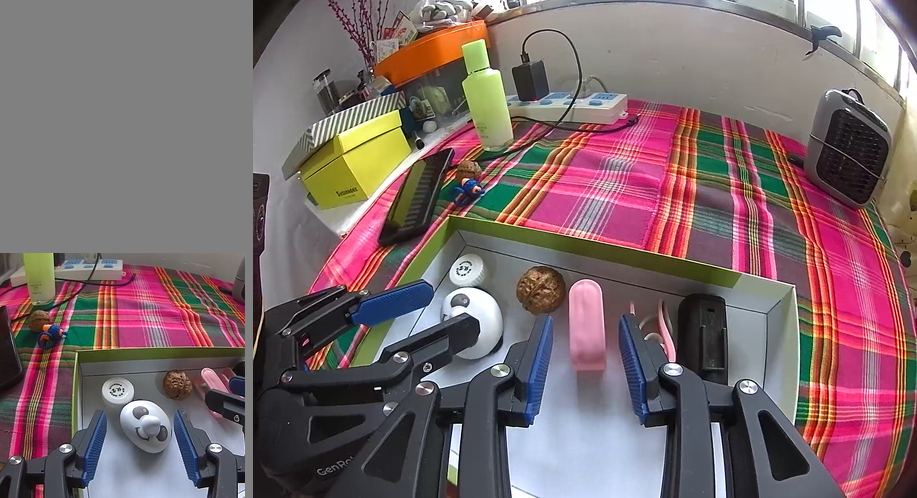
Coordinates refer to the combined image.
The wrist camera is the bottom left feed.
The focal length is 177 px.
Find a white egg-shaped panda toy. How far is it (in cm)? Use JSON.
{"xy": [145, 429], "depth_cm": 12.1}
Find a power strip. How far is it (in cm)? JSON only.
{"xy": [88, 269], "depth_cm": 29.5}
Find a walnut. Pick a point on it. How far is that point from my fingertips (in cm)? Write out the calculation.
Where the fingertips would meet: pixel (139, 415), depth ≈ 13.1 cm
Walnut: pixel (177, 388), depth ≈ 15.0 cm
Forward = object depth - fingertip depth = 15.0 - 13.1 = 1.9 cm
Right of the fingertips ≈ 3.3 cm
Down from the fingertips ≈ -1.8 cm
Straight-line distance = √(forward² + right² + down²) = √(1.9² + 3.3² + (-1.8)²) = 4.2 cm
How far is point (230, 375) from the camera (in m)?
0.177
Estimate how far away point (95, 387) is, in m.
0.162
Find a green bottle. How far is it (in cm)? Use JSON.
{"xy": [39, 258], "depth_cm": 18.6}
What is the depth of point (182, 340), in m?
0.226
